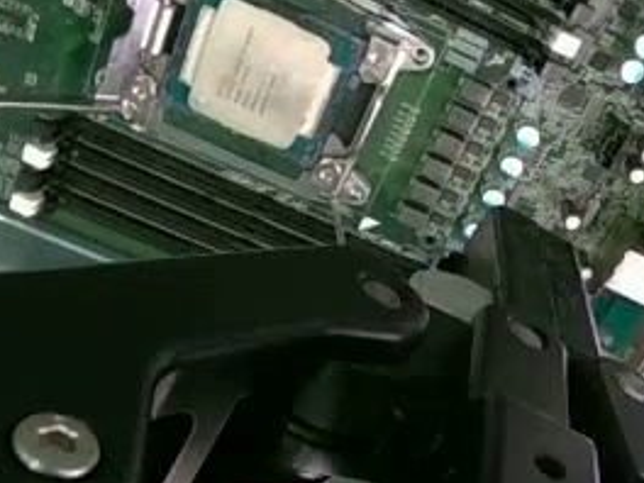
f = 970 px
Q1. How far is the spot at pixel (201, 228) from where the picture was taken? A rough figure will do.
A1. 37 centimetres

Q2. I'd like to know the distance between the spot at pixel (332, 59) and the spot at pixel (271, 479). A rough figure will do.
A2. 24 centimetres

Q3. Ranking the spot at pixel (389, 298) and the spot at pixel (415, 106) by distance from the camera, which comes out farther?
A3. The spot at pixel (415, 106)

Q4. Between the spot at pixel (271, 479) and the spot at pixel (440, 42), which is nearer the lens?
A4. The spot at pixel (271, 479)

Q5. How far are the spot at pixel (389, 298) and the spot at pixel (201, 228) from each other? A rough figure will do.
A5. 26 centimetres

